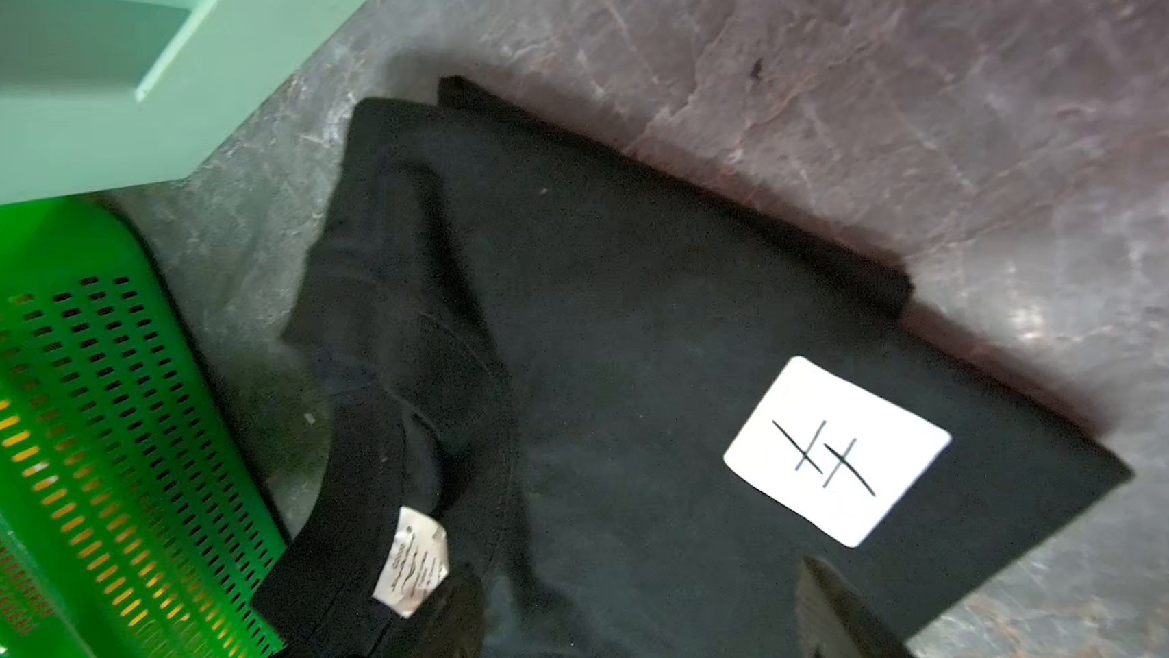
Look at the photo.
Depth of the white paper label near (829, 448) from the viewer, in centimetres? About 14.3 centimetres.
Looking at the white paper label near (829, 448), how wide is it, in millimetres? About 51 millimetres.
